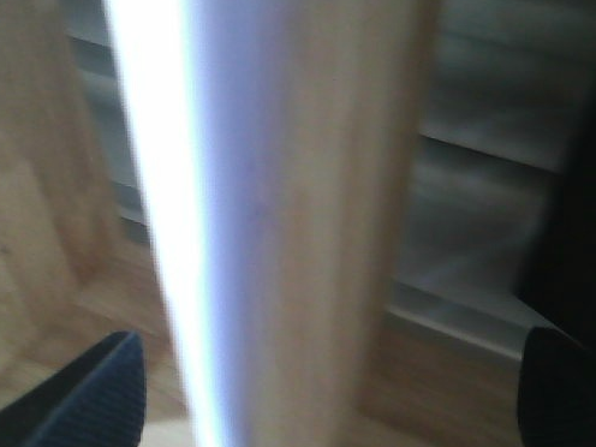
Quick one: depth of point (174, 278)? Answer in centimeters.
10.1 cm.

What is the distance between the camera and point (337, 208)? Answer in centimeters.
14.8 cm.

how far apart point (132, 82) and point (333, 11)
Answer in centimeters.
4.2 cm.

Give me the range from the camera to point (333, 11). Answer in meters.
0.101 m.

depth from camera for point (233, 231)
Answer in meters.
0.096 m.

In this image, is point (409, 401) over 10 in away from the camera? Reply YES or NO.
YES.

